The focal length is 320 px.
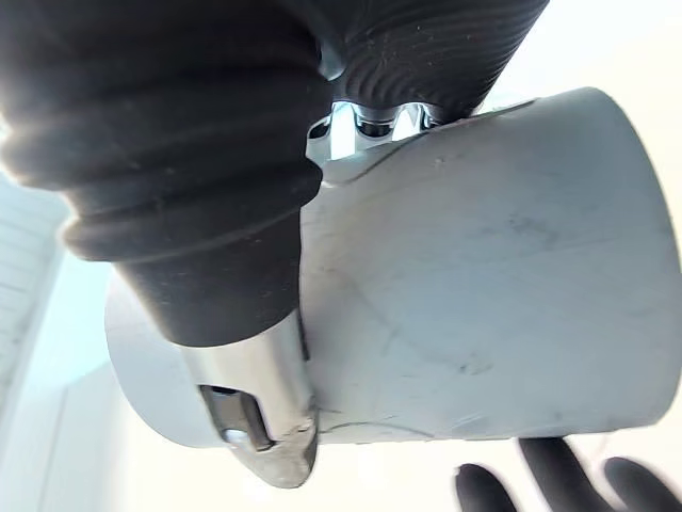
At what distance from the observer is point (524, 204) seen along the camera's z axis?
8.4cm

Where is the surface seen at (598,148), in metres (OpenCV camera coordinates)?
(0.067, -0.030, 0.081)

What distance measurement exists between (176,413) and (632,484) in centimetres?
14.7

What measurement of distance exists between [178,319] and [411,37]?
0.077m

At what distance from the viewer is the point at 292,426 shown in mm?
88

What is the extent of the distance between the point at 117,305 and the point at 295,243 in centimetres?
7.4

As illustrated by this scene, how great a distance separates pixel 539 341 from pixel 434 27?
0.251 feet

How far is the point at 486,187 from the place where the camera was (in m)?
0.087

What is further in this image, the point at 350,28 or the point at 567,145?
the point at 567,145

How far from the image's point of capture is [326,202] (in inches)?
3.80

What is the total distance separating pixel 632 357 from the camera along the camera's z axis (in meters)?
0.078

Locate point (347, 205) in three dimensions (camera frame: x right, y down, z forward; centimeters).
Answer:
(0.5, -1.8, 9.5)

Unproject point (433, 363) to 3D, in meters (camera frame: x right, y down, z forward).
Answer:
(0.027, 0.026, 0.087)

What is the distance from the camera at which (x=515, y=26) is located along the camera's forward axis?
0.068 m

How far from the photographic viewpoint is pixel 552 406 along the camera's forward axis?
85 mm

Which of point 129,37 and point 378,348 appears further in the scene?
point 378,348

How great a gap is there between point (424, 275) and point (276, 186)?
0.049m

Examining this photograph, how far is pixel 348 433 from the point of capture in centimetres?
9.6

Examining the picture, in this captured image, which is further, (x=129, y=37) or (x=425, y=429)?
(x=425, y=429)

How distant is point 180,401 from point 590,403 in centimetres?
11.8

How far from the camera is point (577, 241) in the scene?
0.261 ft
